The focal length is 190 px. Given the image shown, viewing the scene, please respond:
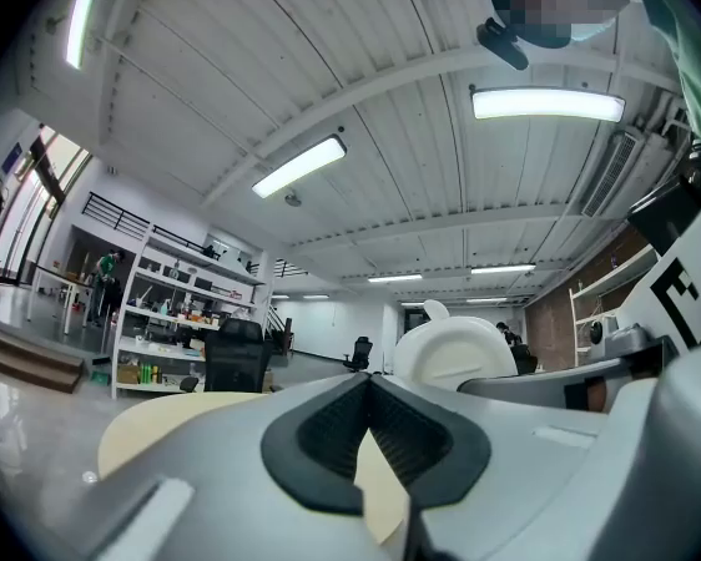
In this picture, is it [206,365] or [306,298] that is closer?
[206,365]

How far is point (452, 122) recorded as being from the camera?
48.70 inches

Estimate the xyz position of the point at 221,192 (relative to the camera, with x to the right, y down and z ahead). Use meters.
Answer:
(-1.733, -1.180, 2.167)

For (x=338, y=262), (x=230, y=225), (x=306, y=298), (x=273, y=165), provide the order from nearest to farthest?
1. (x=273, y=165)
2. (x=230, y=225)
3. (x=338, y=262)
4. (x=306, y=298)

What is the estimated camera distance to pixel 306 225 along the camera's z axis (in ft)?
10.45

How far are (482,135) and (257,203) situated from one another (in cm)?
299.7

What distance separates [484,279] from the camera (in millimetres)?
4167

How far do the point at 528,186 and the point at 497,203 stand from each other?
0.47 m

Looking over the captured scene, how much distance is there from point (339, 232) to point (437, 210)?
63.26 inches

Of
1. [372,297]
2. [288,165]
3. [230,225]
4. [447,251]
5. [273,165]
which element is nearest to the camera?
[288,165]

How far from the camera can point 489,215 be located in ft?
6.83

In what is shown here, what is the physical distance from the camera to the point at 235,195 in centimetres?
250.4

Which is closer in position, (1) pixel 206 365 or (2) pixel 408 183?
(1) pixel 206 365

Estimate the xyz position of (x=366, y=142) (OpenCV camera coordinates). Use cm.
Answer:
(13.5, -135.0, 161.8)

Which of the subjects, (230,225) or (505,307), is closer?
(230,225)

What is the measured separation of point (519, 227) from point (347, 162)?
8.999 ft

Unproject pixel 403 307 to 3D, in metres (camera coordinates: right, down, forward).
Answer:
(1.575, 0.800, 5.448)

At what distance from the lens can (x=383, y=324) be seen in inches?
193.33

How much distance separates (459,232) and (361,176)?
1852mm

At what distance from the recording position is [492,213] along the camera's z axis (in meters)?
2.07

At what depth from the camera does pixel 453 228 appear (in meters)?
2.35

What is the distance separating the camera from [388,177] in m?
2.01

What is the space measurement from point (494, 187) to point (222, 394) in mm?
3064
